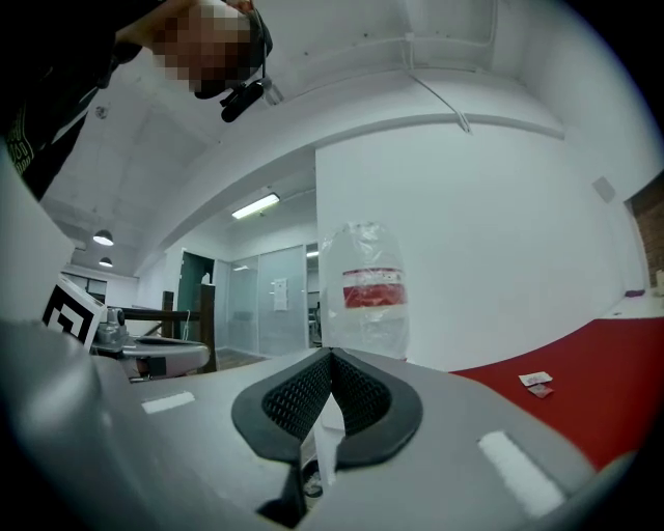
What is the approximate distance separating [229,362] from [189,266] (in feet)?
7.37

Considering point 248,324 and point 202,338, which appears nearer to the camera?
point 202,338

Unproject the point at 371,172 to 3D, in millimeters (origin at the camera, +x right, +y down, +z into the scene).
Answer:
(200, -482, 726)

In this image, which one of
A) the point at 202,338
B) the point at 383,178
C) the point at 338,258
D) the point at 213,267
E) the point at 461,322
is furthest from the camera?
the point at 213,267

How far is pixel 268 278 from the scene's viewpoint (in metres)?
3.06

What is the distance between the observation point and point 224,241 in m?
3.34

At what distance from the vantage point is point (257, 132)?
117.8 centimetres

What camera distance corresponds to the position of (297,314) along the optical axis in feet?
9.01

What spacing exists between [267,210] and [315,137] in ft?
8.43

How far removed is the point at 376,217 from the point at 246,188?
1175 mm

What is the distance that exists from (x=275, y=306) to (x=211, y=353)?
1.82 metres

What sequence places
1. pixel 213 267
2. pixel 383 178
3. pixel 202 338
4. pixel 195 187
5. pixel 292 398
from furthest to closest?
pixel 213 267, pixel 195 187, pixel 202 338, pixel 383 178, pixel 292 398

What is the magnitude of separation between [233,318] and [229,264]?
132.6 centimetres

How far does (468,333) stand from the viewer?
0.48 meters

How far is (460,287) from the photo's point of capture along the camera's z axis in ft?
1.70

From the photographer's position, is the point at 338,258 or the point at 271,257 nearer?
the point at 338,258

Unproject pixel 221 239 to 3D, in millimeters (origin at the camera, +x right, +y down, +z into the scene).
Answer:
(-2667, -649, 3267)

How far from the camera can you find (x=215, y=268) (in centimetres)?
316.4

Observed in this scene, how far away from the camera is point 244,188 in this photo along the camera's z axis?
3.885 feet

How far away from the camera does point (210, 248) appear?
302.4cm

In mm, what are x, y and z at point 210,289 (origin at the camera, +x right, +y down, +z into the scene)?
(-1087, 210, 1173)

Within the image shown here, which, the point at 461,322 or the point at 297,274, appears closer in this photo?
the point at 461,322

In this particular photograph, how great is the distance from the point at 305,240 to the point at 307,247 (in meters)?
0.16
